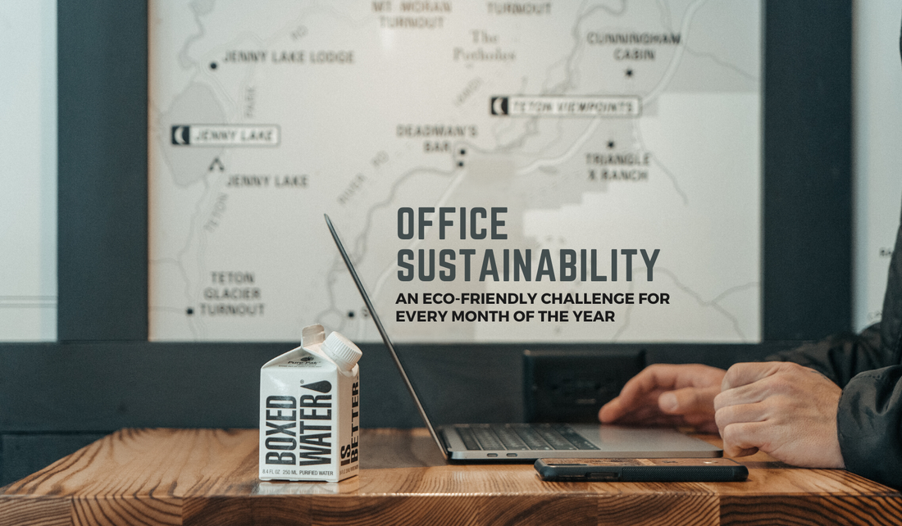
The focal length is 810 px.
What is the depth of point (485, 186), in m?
0.816
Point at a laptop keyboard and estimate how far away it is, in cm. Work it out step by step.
Pixel: (521, 436)
Edge pixels: (458, 434), (595, 446)
Size in the image = sqrt((595 - 458)**2 + (446 - 434)**2) = 138 px
Actual size ~ 11.9 cm
Depth = focal length * actual size / size in the image = 810 * 11.9 / 138 = 69.8 cm
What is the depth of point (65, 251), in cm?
80.3
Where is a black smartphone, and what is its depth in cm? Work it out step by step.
Pixel: (640, 469)
Edge pixels: (535, 469), (747, 469)
Size in the image = 747 - 535 = 212 px
Actual size ~ 14.8 cm
Depth = focal length * actual size / size in the image = 810 * 14.8 / 212 = 56.5 cm
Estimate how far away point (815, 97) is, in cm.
81.9
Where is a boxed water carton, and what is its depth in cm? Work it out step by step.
Pixel: (310, 410)
Edge pixels: (301, 478), (321, 325)
Size in the image = sqrt((321 - 301)**2 + (478 - 325)**2) = 154 px
Actual size ~ 10.6 cm
Depth = focal length * actual size / size in the image = 810 * 10.6 / 154 = 55.8 cm
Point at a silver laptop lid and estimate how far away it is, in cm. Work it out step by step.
Pixel: (384, 336)
Edge pixels: (325, 214), (445, 459)
Size in the image = sqrt((445 - 325)**2 + (459 - 214)**2) = 273 px
Actual size ~ 20.5 cm
Depth = focal length * actual size / size in the image = 810 * 20.5 / 273 = 60.8 cm
